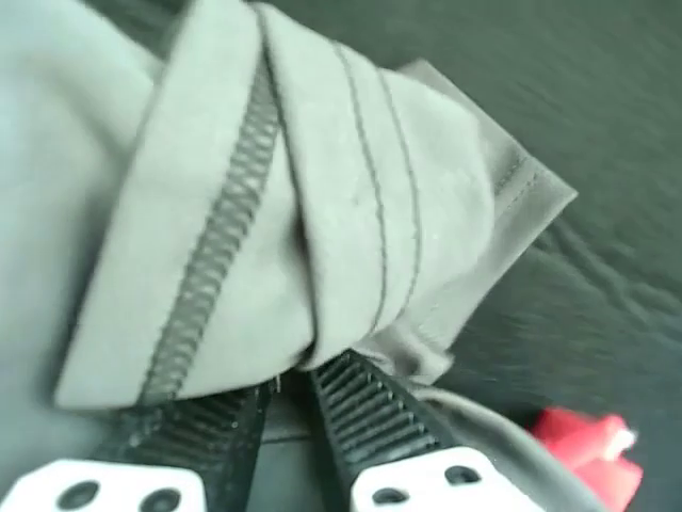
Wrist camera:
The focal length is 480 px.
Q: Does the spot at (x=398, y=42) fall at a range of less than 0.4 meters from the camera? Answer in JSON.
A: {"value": true}
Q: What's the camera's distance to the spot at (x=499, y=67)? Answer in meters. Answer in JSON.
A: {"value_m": 0.146}
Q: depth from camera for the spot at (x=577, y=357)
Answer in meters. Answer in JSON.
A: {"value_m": 0.156}
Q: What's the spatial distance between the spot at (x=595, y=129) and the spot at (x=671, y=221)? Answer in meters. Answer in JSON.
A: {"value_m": 0.036}
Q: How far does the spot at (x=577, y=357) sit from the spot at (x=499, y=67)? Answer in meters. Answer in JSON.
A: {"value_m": 0.094}
